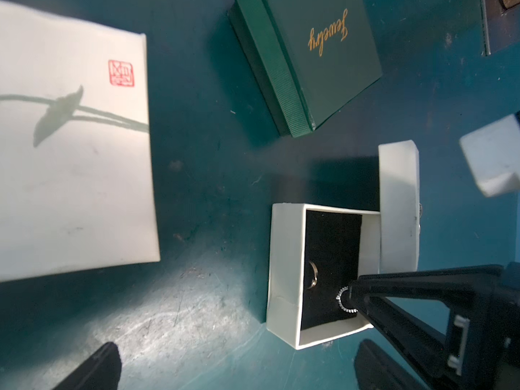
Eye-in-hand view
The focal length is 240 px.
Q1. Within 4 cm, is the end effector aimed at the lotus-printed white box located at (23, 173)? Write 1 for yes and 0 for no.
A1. 0

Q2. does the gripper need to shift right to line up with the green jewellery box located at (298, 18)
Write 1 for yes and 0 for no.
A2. 1

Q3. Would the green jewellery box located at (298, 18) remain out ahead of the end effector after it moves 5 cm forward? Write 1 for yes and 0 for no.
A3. 1

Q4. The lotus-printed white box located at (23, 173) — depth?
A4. 8.1 cm

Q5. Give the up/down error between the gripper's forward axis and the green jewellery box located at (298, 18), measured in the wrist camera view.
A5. up by 11.3 cm

